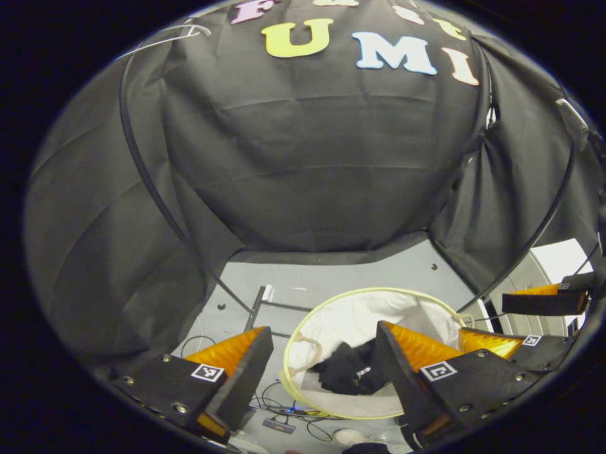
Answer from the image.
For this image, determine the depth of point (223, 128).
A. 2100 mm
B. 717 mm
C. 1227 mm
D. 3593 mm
B. 717 mm
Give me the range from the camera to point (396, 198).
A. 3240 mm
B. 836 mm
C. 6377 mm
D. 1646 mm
B. 836 mm
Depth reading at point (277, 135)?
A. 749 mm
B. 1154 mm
A. 749 mm
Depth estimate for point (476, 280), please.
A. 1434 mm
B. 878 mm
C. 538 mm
B. 878 mm
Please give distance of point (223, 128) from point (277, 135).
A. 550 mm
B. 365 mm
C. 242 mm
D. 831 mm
C. 242 mm
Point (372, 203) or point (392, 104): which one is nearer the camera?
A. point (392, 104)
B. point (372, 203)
A. point (392, 104)
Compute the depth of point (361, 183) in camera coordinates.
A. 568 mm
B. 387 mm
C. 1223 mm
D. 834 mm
D. 834 mm
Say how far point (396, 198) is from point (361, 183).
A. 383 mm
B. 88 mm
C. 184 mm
C. 184 mm
